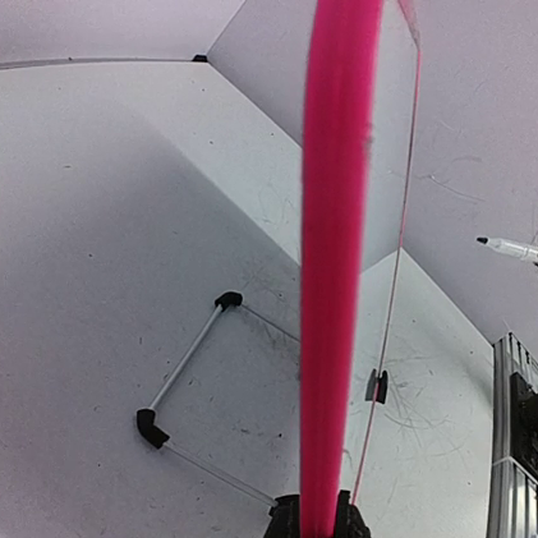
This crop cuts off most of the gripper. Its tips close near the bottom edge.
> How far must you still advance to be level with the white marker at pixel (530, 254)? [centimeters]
16.5 cm.
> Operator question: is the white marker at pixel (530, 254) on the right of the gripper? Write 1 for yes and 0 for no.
1
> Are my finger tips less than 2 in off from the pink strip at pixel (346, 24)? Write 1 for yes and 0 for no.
0
